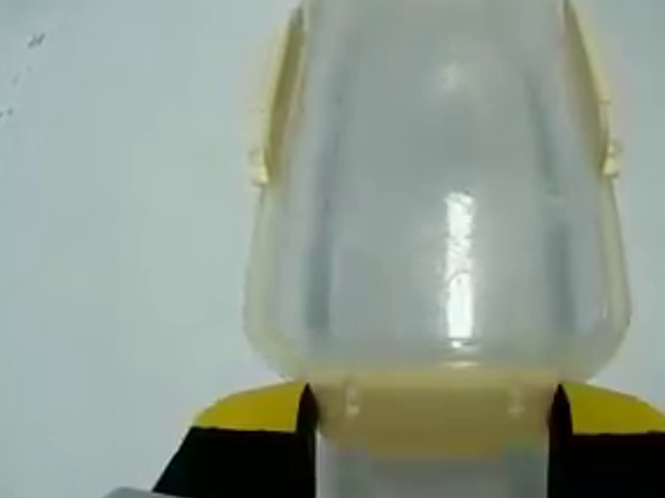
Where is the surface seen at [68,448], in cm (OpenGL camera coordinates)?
(-14.2, -10.8, -21.6)

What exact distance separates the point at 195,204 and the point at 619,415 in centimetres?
21.2

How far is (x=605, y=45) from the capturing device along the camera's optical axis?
0.222 meters

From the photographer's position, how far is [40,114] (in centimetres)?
30.8

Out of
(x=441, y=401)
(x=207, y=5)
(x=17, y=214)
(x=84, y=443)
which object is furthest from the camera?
(x=207, y=5)

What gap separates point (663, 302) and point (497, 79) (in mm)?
120

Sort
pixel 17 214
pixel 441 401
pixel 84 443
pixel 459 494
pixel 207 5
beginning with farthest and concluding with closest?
pixel 207 5 → pixel 17 214 → pixel 84 443 → pixel 459 494 → pixel 441 401

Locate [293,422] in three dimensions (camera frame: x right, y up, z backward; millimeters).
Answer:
(-9, -37, -99)

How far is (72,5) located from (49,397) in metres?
0.325

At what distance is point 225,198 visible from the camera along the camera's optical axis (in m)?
0.242

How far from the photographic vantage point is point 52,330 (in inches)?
9.49

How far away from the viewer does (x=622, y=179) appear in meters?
0.196

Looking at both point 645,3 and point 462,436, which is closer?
point 462,436

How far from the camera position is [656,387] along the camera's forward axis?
16.3cm

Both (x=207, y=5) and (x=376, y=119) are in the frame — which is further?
(x=207, y=5)

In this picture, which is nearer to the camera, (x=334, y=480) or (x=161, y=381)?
(x=334, y=480)

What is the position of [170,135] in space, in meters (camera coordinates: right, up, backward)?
(-0.095, 0.061, -0.267)

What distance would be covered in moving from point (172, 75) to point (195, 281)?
0.452ft

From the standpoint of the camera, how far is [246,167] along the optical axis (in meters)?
0.245

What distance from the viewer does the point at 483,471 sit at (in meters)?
0.171

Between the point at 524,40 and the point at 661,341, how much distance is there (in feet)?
0.462

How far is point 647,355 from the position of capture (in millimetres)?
168

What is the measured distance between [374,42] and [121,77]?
0.195 meters
